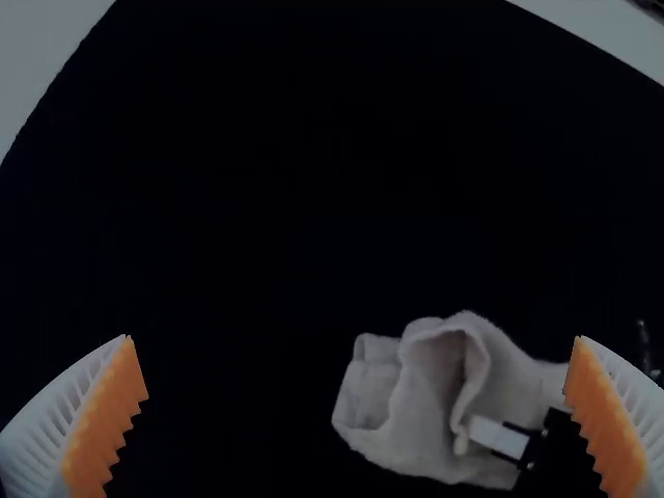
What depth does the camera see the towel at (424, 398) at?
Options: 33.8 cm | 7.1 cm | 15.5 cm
33.8 cm
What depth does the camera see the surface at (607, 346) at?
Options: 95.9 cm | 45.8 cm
45.8 cm
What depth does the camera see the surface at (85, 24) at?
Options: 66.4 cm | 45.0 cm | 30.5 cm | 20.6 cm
45.0 cm
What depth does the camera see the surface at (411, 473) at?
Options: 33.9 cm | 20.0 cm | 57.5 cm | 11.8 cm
33.9 cm
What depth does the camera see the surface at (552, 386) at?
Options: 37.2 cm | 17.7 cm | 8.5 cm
37.2 cm
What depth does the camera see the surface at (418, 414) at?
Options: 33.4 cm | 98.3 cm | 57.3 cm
33.4 cm
